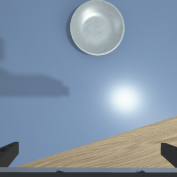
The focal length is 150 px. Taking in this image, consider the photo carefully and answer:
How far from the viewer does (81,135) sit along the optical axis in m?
0.30

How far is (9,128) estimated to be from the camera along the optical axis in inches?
11.23

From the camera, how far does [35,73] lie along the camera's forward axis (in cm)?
28.4

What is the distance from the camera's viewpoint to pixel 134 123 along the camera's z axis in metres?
0.31

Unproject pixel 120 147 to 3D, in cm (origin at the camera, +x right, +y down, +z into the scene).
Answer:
(6.5, 12.3, 31.1)

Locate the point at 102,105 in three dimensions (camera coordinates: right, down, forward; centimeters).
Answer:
(2.8, 3.5, 30.1)

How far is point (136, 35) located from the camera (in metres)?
0.30

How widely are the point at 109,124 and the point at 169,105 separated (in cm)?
13.0

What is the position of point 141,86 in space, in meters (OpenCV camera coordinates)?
(0.108, -0.004, 0.306)

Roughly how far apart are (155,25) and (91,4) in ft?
0.44

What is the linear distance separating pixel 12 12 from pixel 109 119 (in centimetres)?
28.0

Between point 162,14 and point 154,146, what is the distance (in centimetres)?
27.1

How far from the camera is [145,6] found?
0.979 feet

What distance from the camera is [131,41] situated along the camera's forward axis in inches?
11.79

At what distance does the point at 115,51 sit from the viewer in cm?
29.7

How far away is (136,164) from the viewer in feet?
1.04
